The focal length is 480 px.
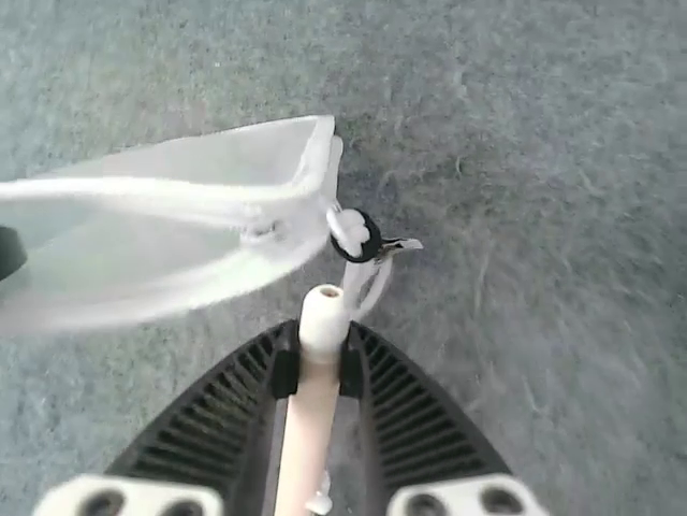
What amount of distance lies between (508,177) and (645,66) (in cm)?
11.1

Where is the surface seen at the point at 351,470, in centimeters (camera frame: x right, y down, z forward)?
(-0.1, 12.1, 27.9)

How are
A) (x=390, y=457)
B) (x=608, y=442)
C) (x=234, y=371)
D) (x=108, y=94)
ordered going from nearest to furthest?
(x=390, y=457) → (x=234, y=371) → (x=608, y=442) → (x=108, y=94)

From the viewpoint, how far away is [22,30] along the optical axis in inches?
15.84

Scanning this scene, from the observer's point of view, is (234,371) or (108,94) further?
(108,94)

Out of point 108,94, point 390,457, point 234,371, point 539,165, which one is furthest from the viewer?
point 108,94

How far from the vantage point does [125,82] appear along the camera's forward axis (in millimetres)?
370

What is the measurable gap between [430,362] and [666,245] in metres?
0.146

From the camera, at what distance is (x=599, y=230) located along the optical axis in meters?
0.280

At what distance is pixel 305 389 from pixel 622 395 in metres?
0.205

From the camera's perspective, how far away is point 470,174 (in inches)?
12.07

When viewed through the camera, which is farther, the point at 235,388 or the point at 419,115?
the point at 419,115

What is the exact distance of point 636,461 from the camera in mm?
252

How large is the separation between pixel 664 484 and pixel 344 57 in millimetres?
319

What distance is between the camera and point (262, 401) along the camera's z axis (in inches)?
4.00

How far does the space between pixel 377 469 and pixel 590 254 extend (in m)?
0.234

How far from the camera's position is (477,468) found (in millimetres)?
84

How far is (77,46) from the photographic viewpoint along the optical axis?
387 millimetres

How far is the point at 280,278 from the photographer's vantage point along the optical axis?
0.314m

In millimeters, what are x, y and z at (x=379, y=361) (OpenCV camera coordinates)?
(6, 25, 119)

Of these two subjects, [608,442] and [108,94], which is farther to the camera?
[108,94]

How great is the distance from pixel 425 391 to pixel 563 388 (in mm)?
192

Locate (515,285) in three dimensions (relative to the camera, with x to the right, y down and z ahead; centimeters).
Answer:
(9.4, 1.5, 28.1)
